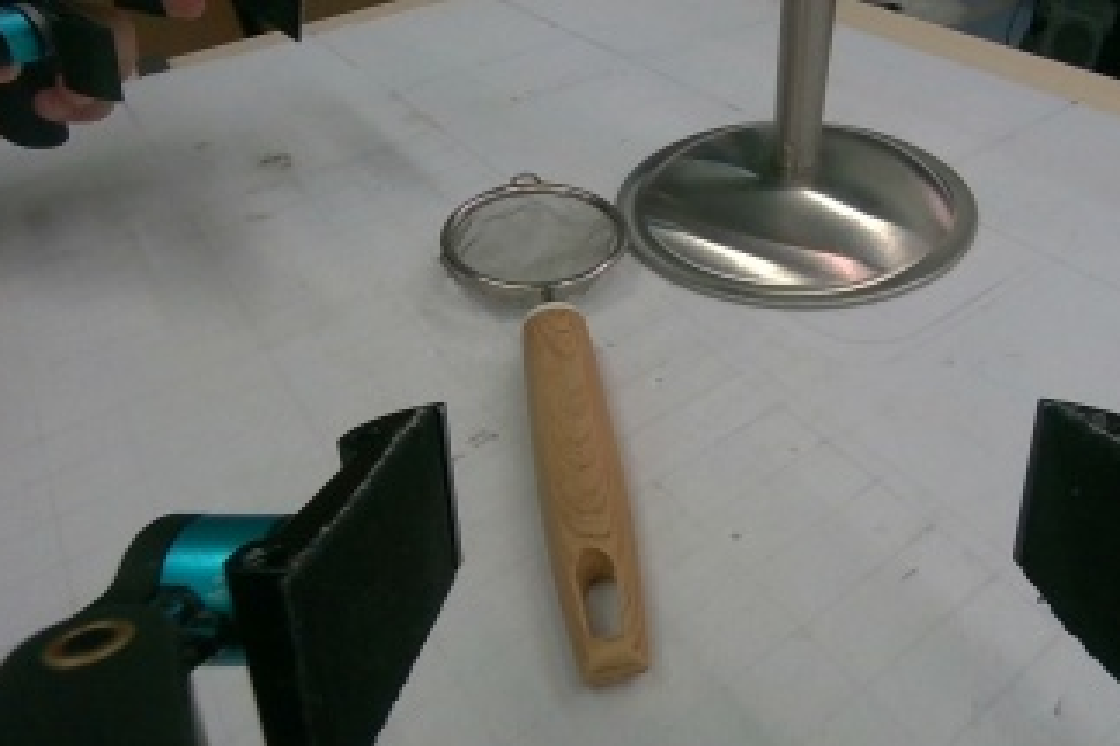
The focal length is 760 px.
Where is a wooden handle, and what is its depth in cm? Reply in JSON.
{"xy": [573, 442], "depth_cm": 20.4}
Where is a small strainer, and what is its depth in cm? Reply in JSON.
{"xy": [532, 237], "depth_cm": 30.7}
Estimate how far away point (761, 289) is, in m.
0.272
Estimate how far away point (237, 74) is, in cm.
46.1
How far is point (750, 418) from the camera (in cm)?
23.1
